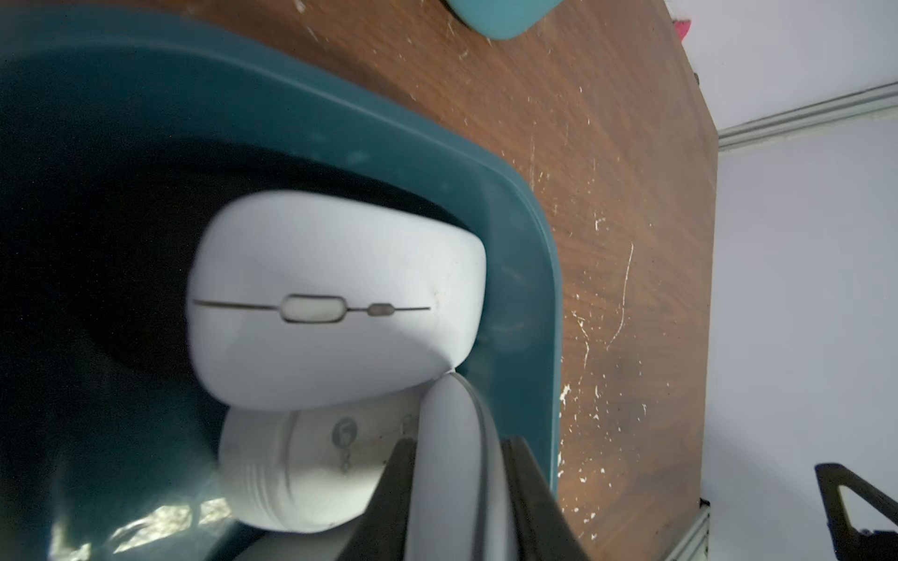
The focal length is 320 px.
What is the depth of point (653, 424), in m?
0.40
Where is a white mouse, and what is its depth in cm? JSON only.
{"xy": [335, 291], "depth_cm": 8.3}
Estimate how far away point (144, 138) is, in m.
0.07
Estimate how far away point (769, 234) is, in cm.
59.9
